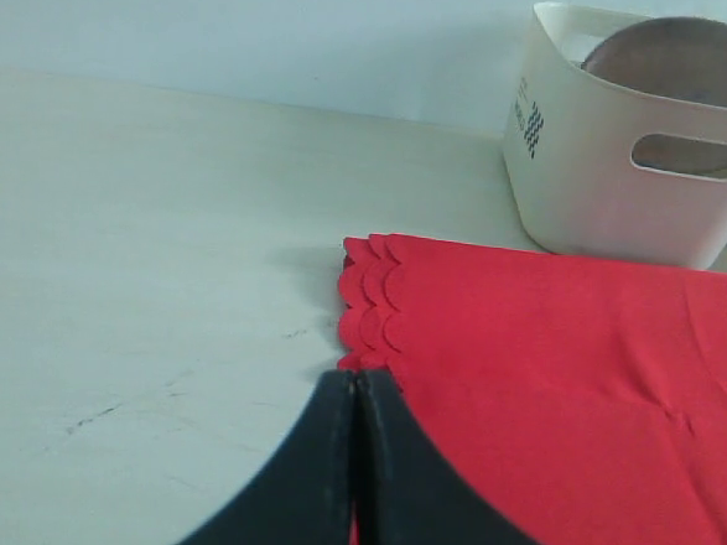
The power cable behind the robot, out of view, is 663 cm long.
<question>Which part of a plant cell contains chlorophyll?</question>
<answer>Chlorophyll is found in the chloroplasts.</answer>
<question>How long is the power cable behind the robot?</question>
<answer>The power cable is 663 cm long.</answer>
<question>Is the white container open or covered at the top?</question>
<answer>The white container is open at the top.</answer>
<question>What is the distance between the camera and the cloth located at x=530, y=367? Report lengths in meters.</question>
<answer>The camera is 0.369 m from the cloth located at x=530, y=367.</answer>
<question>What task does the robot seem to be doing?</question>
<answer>Folding or handling a cloth</answer>
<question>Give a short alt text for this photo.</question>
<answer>Red scalloped fabric beside a white bin</answer>
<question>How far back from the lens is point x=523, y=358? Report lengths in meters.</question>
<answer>Around 0.374 m.</answer>
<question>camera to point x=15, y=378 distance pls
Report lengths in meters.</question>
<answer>0.320 m, roughly.</answer>
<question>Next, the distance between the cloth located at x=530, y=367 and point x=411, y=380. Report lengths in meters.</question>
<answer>It's about 0.076 m.</answer>
